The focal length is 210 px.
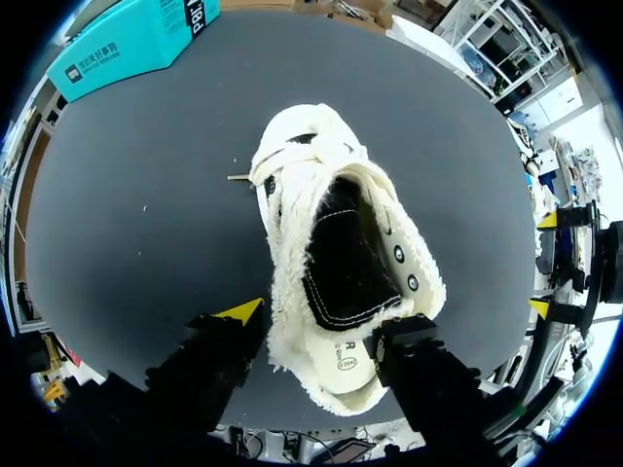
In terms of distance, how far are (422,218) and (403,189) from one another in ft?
0.130

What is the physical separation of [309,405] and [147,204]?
10.08 inches

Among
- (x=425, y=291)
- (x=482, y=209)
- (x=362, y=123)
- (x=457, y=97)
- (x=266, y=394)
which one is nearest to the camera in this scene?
(x=425, y=291)

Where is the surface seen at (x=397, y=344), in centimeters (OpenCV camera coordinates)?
(3.3, 4.5, 6.6)

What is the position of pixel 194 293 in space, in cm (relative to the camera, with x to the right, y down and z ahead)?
(-10.3, 5.6, 15.1)

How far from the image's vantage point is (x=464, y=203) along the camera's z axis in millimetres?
228

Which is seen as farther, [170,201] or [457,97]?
[457,97]

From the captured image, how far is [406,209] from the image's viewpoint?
20.3cm

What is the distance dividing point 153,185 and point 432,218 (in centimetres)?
30.4

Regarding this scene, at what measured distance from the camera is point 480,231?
228 millimetres

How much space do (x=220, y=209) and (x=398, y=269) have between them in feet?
0.485

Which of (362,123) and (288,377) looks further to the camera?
(362,123)

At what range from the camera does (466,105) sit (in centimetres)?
29.2

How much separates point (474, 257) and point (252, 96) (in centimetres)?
34.8

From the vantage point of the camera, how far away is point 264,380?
0.487 feet

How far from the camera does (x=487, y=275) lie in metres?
0.220

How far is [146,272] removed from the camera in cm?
14.3

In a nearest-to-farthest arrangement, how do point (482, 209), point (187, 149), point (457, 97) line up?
point (187, 149) < point (482, 209) < point (457, 97)

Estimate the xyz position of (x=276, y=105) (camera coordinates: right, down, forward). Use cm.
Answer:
(-4.0, -13.6, 19.6)

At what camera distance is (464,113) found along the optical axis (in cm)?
28.0

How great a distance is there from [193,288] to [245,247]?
2.42 inches

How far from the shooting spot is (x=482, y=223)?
0.232 m

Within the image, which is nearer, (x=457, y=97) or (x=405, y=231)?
(x=405, y=231)
